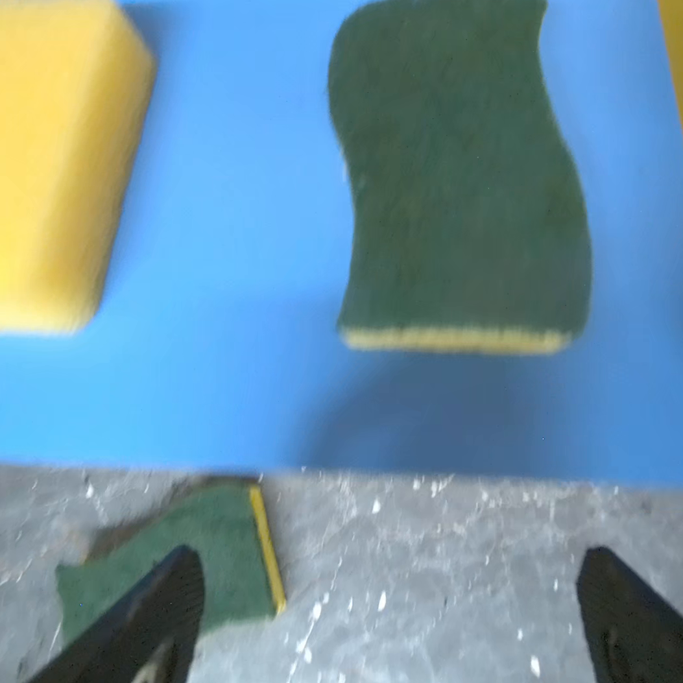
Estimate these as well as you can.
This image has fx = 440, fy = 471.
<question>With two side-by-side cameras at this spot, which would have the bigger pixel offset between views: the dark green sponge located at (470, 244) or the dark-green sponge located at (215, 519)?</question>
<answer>The dark green sponge</answer>
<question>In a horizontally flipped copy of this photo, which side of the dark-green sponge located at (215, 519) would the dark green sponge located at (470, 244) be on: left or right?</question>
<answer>Left</answer>
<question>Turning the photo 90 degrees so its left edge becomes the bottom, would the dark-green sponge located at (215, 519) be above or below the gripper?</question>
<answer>Below</answer>
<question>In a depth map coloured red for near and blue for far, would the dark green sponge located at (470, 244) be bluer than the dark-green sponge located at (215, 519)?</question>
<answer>No</answer>
